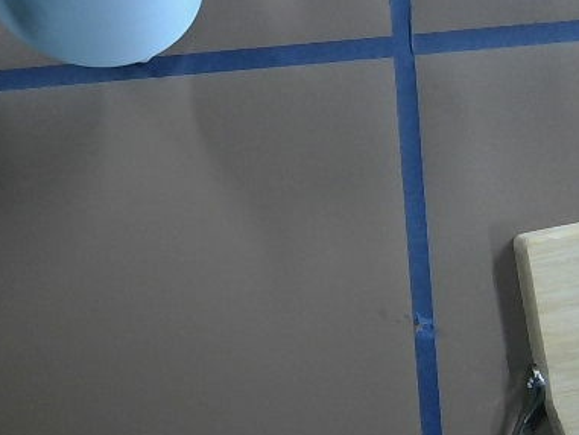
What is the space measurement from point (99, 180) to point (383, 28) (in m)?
0.152

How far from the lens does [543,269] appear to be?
0.326m

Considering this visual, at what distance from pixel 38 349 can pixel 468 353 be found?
0.205 meters

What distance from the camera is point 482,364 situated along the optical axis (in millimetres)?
342

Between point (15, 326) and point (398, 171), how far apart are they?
19.7cm

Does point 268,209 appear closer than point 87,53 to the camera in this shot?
No

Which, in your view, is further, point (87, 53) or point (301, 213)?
point (301, 213)

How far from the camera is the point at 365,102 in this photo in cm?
33.1

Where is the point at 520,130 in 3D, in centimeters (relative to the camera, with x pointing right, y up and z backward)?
(10.9, 4.1, -33.3)

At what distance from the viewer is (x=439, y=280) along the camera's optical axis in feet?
1.111

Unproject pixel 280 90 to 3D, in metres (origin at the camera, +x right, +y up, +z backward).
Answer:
(-0.004, 0.060, -0.331)

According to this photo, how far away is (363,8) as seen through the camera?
0.328 meters

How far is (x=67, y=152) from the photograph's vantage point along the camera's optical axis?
1.092 ft

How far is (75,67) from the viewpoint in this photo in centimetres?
33.0

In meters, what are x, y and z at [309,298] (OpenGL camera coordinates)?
(0.009, -0.039, -0.339)

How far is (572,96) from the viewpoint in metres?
0.331

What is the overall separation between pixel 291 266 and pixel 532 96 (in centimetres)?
13.9

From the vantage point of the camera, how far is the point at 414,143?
33.3 cm

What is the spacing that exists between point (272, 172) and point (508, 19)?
0.132 metres

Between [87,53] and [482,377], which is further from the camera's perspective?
[482,377]

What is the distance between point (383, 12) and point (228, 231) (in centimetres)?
12.6
